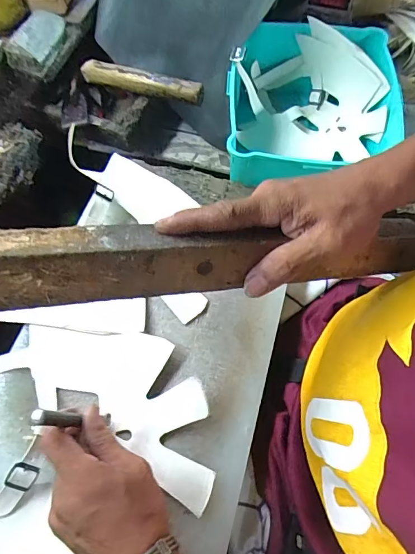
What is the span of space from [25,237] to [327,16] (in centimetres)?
88.2

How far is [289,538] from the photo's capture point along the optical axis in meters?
0.426

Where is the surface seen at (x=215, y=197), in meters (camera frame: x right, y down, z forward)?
(0.011, -0.114, 0.597)

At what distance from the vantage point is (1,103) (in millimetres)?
609

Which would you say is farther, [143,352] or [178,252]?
[143,352]

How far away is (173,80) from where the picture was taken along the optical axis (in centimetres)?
64.4

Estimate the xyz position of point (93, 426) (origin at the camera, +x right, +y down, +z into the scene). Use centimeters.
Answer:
(-10.0, 13.2, 36.8)

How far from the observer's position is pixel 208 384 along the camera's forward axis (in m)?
0.451

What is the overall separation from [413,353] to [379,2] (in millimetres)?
871

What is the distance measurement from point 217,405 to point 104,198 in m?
0.278

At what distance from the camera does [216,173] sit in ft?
2.383

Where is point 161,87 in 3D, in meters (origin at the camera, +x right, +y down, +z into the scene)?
(-0.071, -0.297, 0.655)

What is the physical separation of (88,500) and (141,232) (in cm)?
21.2

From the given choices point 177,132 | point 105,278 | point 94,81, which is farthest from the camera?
point 177,132

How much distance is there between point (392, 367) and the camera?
0.310 meters

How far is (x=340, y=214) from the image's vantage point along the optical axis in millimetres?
302

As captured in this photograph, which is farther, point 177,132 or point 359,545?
point 177,132

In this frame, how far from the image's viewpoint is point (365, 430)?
0.314 meters

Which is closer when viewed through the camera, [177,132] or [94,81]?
[94,81]

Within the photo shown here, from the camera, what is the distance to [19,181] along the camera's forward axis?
24.66 inches

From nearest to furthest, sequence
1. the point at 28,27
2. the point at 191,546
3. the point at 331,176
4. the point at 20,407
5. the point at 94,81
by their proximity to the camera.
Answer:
the point at 331,176 < the point at 191,546 < the point at 20,407 < the point at 28,27 < the point at 94,81

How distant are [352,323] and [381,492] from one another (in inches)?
6.29

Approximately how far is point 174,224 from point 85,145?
0.536 meters
